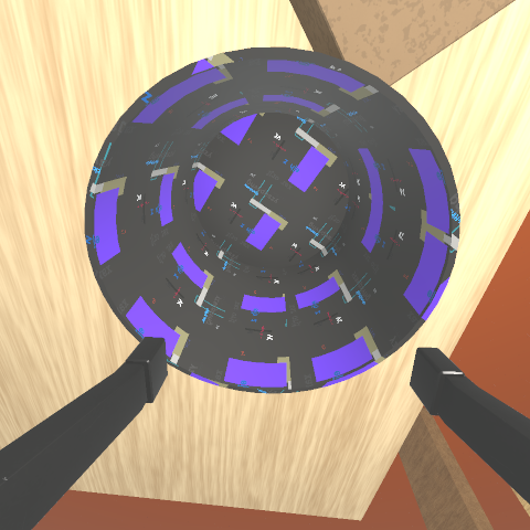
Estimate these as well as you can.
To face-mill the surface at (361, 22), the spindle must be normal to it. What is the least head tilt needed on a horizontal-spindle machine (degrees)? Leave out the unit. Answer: 90
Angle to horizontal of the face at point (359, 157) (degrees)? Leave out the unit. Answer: 84
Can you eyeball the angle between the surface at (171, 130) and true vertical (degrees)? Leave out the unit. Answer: 5
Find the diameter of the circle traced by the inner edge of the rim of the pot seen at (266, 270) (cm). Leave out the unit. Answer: 16.8
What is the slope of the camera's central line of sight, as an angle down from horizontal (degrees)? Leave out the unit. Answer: 63
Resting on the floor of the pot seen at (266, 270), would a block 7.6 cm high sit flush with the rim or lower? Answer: Yes
